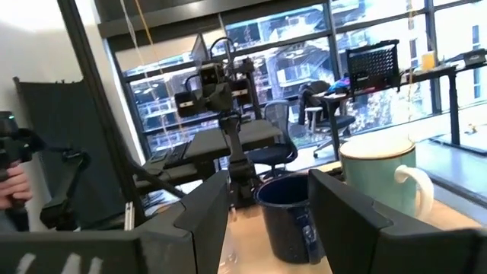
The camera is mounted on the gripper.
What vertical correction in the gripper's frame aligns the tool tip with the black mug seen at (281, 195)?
It's 163 mm down.
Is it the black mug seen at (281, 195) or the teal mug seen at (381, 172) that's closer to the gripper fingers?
That's the teal mug.
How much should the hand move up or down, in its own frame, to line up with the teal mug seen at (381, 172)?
It's 91 mm down in the gripper's frame.
